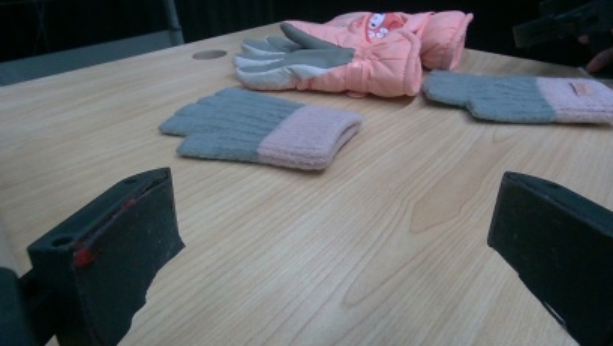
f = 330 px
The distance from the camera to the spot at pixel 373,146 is twenty-five centimetres.
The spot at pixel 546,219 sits seven centimetres from the camera.
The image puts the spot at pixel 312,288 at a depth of fifteen centimetres.
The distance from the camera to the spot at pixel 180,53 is forty-eight centimetres.
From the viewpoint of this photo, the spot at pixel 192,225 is eighteen centimetres away.
